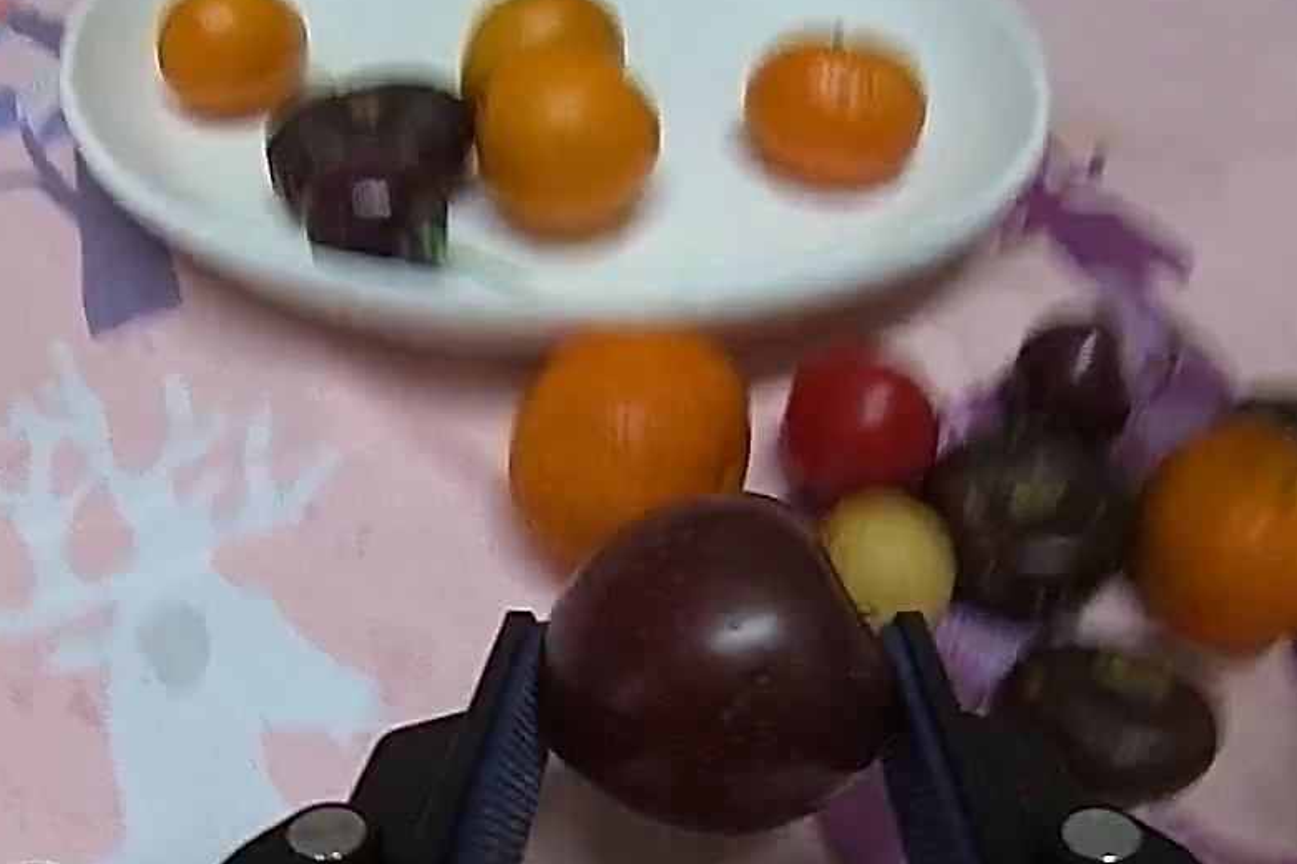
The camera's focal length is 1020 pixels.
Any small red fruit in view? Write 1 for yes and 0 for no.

1

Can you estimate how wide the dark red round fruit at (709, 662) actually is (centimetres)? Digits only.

3.7

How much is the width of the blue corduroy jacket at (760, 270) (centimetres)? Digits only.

not found

